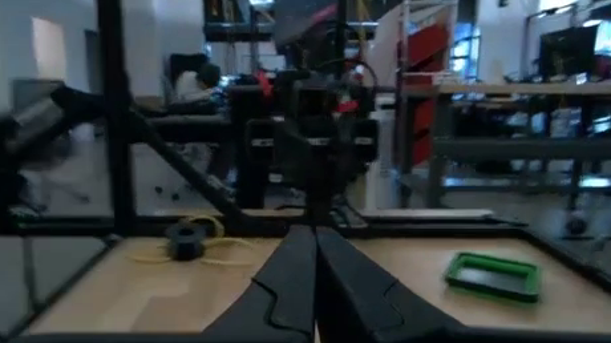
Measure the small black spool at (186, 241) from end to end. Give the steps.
True span ≈ 5.2 cm
Opposite edges: (169, 241), (202, 241)
Span in pixels = 202 - 169 = 33 px
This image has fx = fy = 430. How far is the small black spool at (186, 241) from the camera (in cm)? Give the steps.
Depth = focal length * true span / span in pixels = 430 * 5.2 / 33 = 67.8 cm
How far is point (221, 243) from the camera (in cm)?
75.2
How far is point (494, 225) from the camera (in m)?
0.813
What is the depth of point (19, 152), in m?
0.812
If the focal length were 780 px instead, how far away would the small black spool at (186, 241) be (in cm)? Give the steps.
Depth = focal length * true span / span in pixels = 780 * 5.2 / 33 = 122.9 cm
